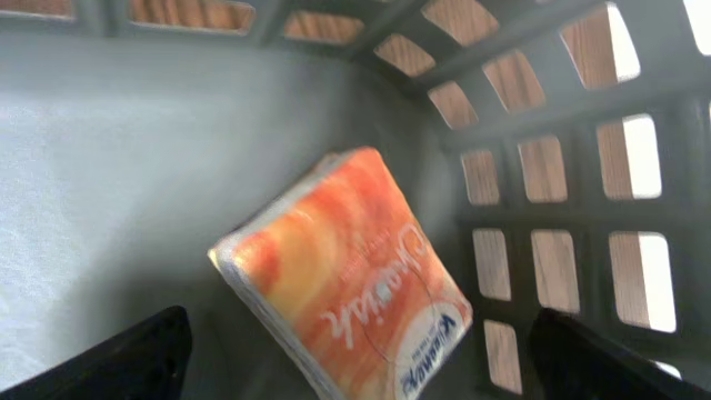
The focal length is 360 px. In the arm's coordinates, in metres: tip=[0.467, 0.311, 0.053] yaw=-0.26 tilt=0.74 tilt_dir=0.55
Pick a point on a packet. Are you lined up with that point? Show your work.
Packet: at (329, 265)
Where the gripper would land, going straight down: (347, 324)
Error right in the image ≈ -0.005 m
Error up in the image ≈ 0.016 m
Image right, in the arm's axes = (cos(yaw), sin(yaw)) = (cos(-0.26), sin(-0.26)) = (0.966, -0.257)
Image up, in the arm's axes = (-sin(yaw), cos(yaw)) = (0.257, 0.966)
Move = error right × image right + error up × image up = -0.005 × (0.966, -0.257) + 0.016 × (0.257, 0.966) = (-0.001, 0.017) m
Target = tip + move = (0.467, 0.311) + (-0.001, 0.017) = (0.466, 0.328) m
Distance to move = √((-0.001)² + 0.017²) = 0.017 m
Lined up (within 0.02 m)? 0.017 < 0.02, so yes
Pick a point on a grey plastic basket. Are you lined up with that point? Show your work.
Grey plastic basket: at (167, 122)
Where the gripper would land, going straight down: (347, 324)
Error right in the image ≈ -0.044 m
Error up in the image ≈ 0.056 m
Image right, in the arm's axes = (cos(yaw), sin(yaw)) = (cos(-0.26), sin(-0.26)) = (0.966, -0.257)
Image up, in the arm's axes = (-sin(yaw), cos(yaw)) = (0.257, 0.966)
Move = error right × image right + error up × image up = -0.044 × (0.966, -0.257) + 0.056 × (0.257, 0.966) = (-0.028, 0.065) m
Target = tip + move = (0.467, 0.311) + (-0.028, 0.065) = (0.439, 0.376) m
Distance to move = √((-0.028)² + 0.065²) = 0.071 m
Lined up (within 0.02 m)? 0.071 ≥ 0.02, so no
